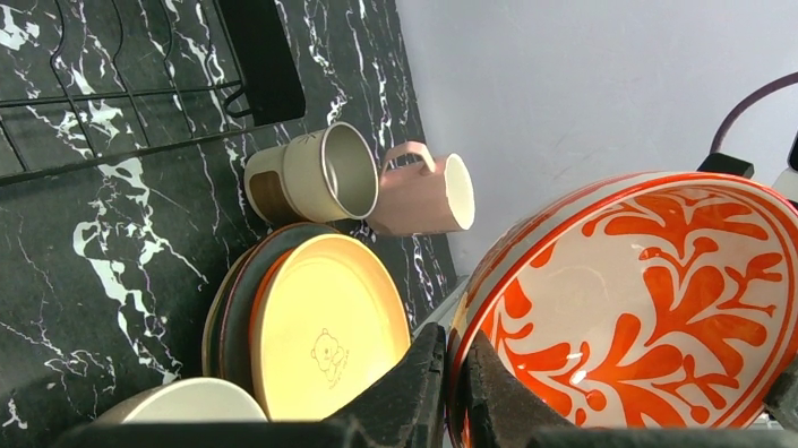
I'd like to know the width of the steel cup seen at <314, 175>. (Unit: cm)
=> 6.7 centimeters or so.
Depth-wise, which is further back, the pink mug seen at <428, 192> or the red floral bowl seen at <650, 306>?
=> The pink mug is the farther one.
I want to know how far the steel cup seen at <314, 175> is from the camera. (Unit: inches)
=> 14.2 inches from the camera.
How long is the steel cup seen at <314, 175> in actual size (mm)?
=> That's around 108 millimeters.
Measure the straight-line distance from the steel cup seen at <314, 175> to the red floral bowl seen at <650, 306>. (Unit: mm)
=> Around 272 millimeters.
